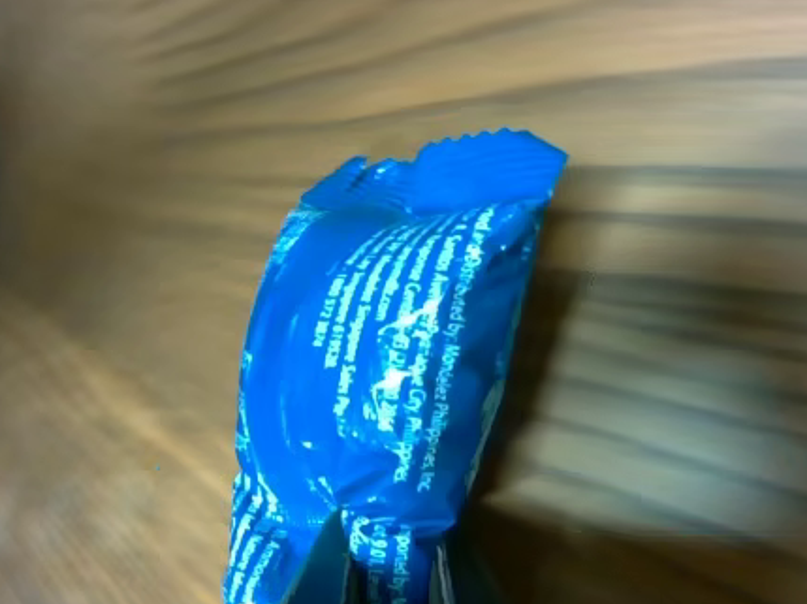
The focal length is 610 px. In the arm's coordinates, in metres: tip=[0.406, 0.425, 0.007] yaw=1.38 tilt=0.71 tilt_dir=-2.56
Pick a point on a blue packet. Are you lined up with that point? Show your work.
Blue packet: at (377, 349)
Spot straight below the gripper: (436, 527)
Offset right in the image ≈ 0.003 m
Offset up in the image ≈ 0.030 m
Image right, in the arm's axes = (cos(yaw), sin(yaw)) = (cos(1.38), sin(1.38)) = (0.190, 0.982)
Image up, in the arm's axes = (-sin(yaw), cos(yaw)) = (-0.982, 0.190)
Move = offset right × image right + offset up × image up = 0.003 × (0.190, 0.982) + 0.030 × (-0.982, 0.190) = (-0.029, 0.009) m
Target = tip + move = (0.406, 0.425) + (-0.029, 0.009) = (0.377, 0.434) m
Distance to move = √((-0.029)² + 0.009²) = 0.030 m
Lined up (within 0.02 m)? 0.030 ≥ 0.02, so no
